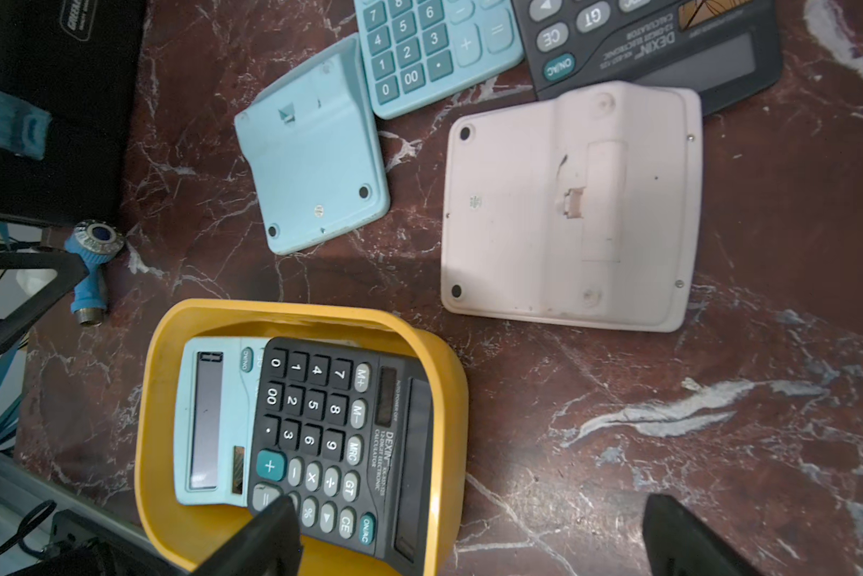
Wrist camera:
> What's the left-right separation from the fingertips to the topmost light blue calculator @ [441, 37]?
2.2 cm to the left
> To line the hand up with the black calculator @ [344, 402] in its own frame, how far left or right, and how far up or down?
8.3 cm to the left, then 6.9 cm down
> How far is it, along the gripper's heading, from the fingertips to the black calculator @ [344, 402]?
12.1 cm
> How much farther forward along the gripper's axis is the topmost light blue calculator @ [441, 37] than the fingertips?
23.5 cm
